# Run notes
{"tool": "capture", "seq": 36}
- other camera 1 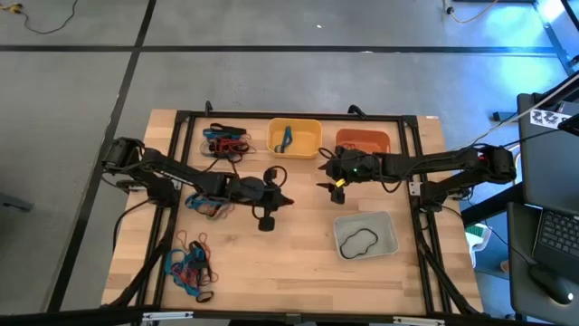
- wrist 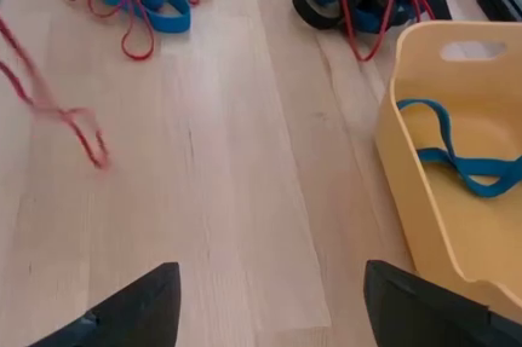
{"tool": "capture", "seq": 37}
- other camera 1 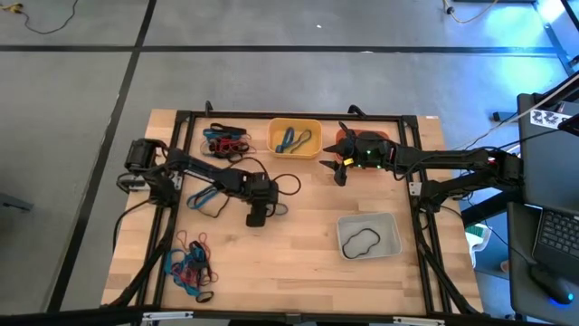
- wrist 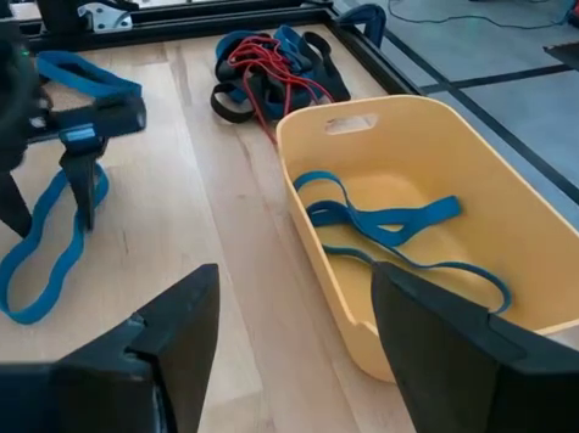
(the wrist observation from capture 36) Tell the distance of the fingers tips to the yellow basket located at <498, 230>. Around 9.4 inches
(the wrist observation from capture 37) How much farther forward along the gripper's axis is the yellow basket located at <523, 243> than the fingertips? Around 5.5 inches
